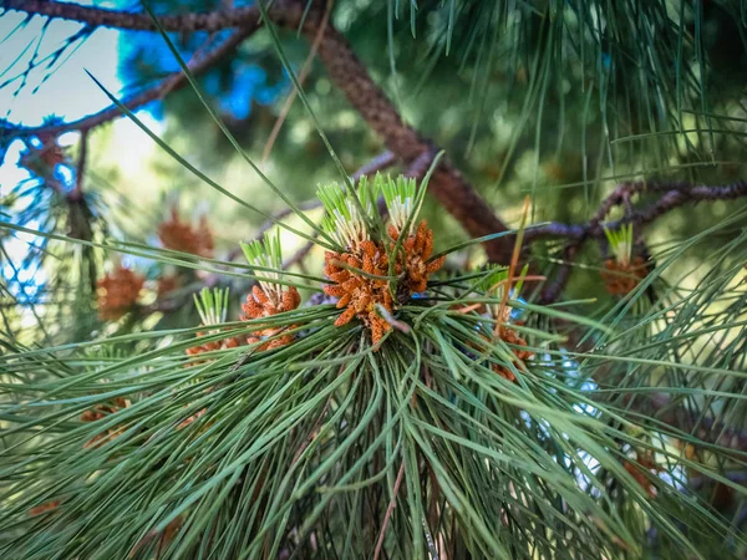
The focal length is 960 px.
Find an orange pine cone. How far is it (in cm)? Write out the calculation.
Position in the image: (360, 286)
Edge pixels: (352, 253), (374, 344)
Size in the image = sqrt((374 - 352)^2 + (344 - 253)^2) = 94 px
Real size: about 4.6 cm
Depth = focal length * real size / size in the image = 960 * 4.6 / 94 = 47.0 cm
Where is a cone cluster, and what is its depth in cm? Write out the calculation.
Position in the image: (118, 293)
Edge pixels: (102, 319), (131, 270)
Size in the image = sqrt((131 - 102)^2 + (319 - 270)^2) = 57 px
Real size: about 4.9 cm
Depth = focal length * real size / size in the image = 960 * 4.9 / 57 = 82.5 cm
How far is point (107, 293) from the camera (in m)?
0.82
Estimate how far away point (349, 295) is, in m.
0.47
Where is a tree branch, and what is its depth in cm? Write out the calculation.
Position in the image: (408, 142)
Edge pixels: (306, 23), (508, 259)
Size in the image = sqrt((508 - 306)^2 + (259 - 23)^2) = 311 px
Real size: about 23.8 cm
Depth = focal length * real size / size in the image = 960 * 23.8 / 311 = 73.5 cm
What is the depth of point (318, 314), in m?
0.48
